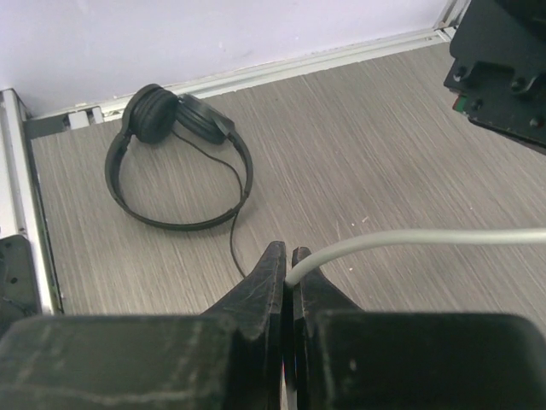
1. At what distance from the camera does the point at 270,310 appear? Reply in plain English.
8.2 centimeters, roughly.
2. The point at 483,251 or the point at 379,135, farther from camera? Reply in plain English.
That would be the point at 379,135.
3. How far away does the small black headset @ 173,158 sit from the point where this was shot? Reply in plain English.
46.2 centimeters from the camera.
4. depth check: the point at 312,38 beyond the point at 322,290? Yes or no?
yes
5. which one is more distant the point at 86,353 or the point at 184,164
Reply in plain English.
Farther: the point at 184,164
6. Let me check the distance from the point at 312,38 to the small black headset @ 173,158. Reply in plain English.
The distance is about 32.7 centimeters.
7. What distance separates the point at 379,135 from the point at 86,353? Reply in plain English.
Roughly 51.2 centimeters.
